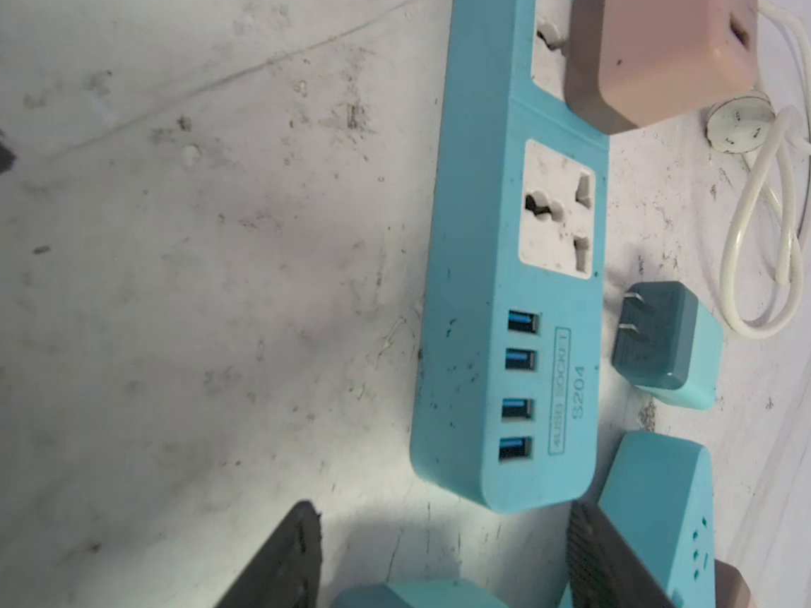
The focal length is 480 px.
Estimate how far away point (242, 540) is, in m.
0.112
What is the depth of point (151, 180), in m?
0.104
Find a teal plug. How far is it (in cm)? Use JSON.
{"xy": [668, 344], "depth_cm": 19.5}
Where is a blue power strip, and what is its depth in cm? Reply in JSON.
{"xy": [508, 376], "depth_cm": 12.7}
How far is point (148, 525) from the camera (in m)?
0.101
